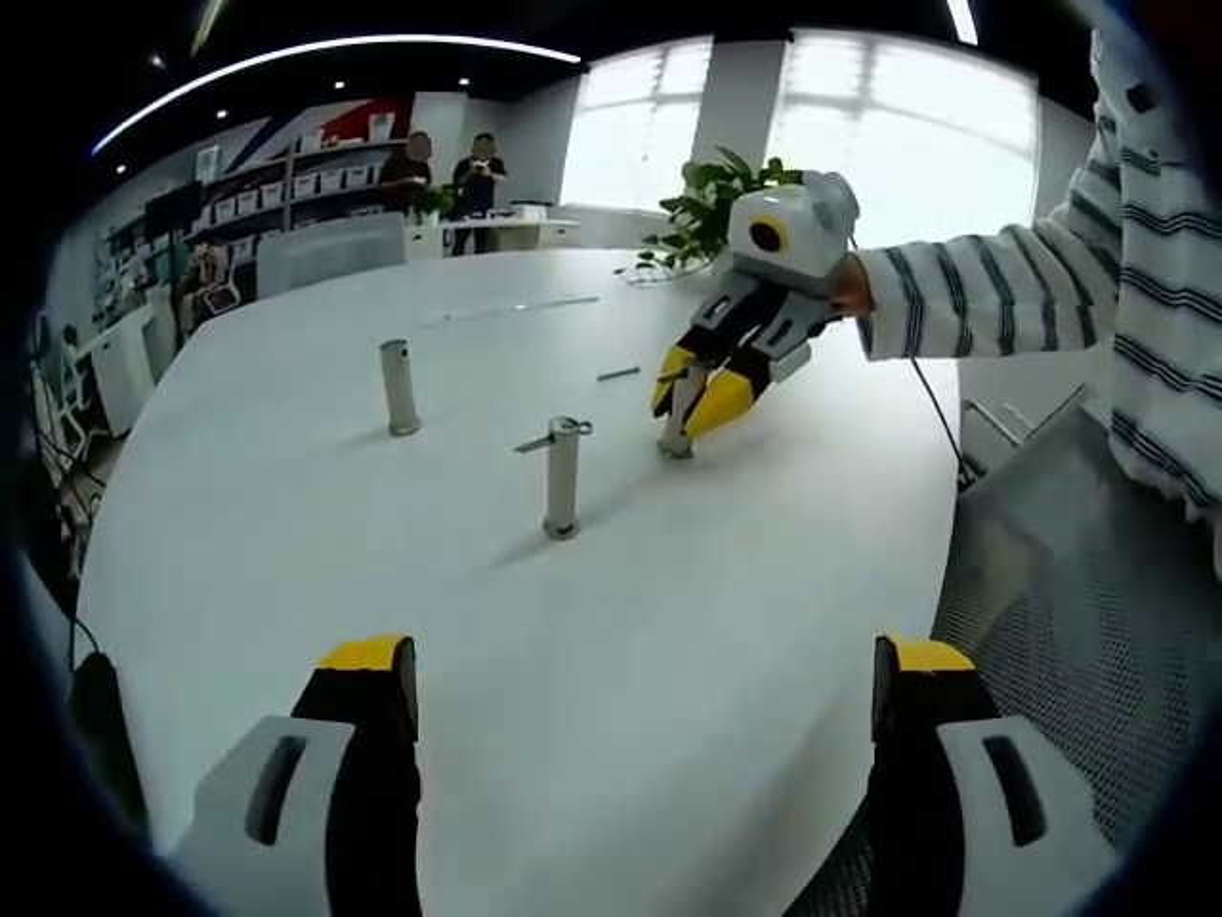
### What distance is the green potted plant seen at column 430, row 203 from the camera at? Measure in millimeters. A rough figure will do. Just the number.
2385

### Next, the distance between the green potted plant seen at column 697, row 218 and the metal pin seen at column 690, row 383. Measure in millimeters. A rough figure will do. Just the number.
721

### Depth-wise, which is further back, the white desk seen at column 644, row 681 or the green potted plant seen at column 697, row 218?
green potted plant

